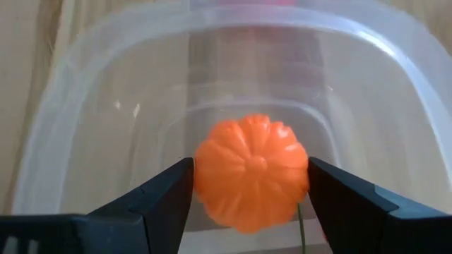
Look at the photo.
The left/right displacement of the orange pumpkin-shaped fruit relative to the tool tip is 0.2 centimetres to the left.
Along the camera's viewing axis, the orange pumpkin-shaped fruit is 9.2 centimetres out.
